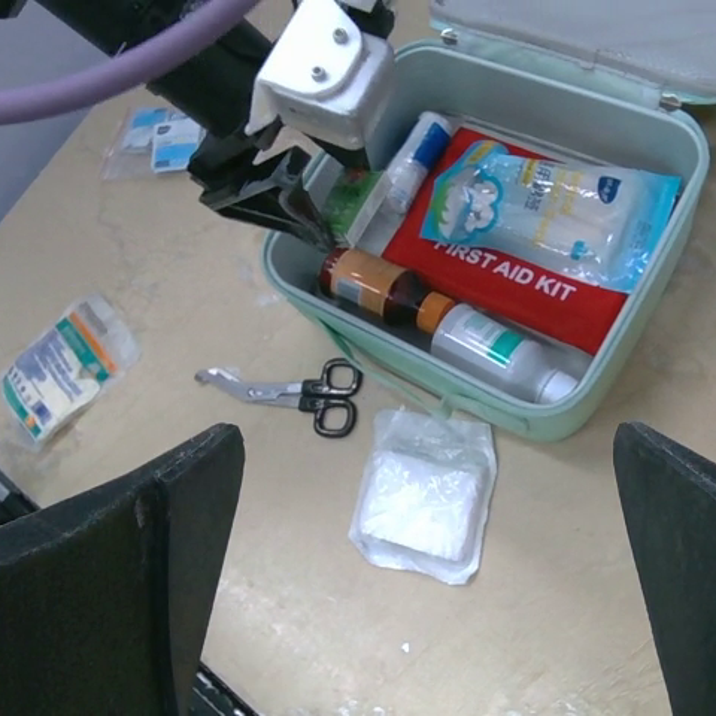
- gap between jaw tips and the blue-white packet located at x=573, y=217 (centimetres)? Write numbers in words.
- Thirty-five centimetres
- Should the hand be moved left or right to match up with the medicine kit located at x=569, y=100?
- Right
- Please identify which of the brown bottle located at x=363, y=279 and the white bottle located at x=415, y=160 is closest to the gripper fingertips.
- The brown bottle
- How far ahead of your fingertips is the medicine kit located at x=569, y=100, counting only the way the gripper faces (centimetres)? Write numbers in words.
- Thirty-five centimetres
